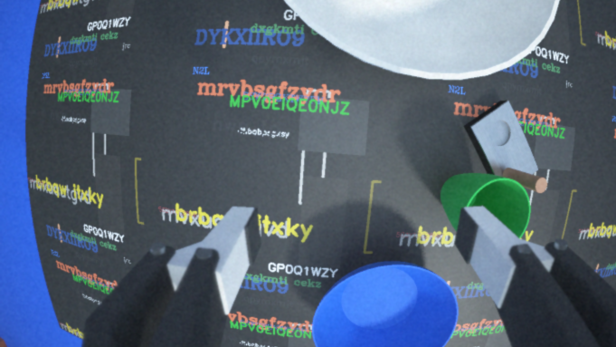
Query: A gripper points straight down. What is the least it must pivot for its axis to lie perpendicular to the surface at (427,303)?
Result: 55°
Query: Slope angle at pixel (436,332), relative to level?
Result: 67°
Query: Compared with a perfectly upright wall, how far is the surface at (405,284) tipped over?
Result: 90°
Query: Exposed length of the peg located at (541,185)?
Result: 4.3 centimetres
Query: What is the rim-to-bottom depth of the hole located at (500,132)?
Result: 0.3 centimetres
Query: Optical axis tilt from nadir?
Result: 11°
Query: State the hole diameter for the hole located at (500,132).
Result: 1.9 centimetres
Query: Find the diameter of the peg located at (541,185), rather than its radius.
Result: 1.0 centimetres
